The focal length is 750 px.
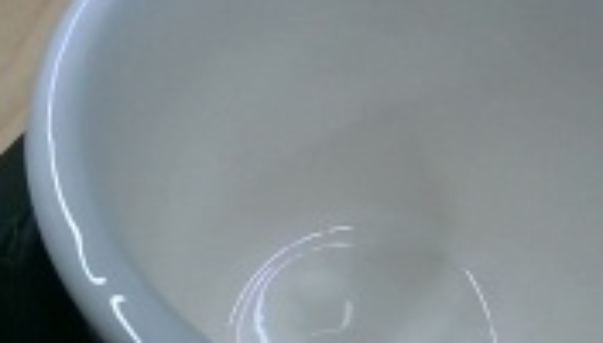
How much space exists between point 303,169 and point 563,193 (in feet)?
0.142

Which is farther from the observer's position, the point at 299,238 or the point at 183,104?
the point at 299,238

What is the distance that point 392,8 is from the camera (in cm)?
10.7

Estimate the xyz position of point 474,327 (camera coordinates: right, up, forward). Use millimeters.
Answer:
(30, -27, 126)

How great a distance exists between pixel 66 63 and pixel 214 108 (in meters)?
0.028

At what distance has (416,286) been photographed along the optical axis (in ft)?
0.432

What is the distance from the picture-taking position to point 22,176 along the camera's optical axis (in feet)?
0.280

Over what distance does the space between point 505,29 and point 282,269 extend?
0.059 m

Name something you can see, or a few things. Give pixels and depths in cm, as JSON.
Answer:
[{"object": "held cup", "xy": [405, 214], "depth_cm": 13.4}]

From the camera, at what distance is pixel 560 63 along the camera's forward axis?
10.1 centimetres

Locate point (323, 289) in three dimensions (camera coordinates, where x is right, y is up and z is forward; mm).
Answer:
(4, -21, 134)

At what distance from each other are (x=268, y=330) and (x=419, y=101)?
0.048 metres

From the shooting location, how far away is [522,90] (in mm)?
107

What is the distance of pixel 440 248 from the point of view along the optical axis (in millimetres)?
133

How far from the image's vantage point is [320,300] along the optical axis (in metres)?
0.133

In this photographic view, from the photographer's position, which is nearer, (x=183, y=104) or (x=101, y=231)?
(x=101, y=231)

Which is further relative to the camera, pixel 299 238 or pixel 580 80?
pixel 299 238

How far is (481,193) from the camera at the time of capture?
12.3 centimetres
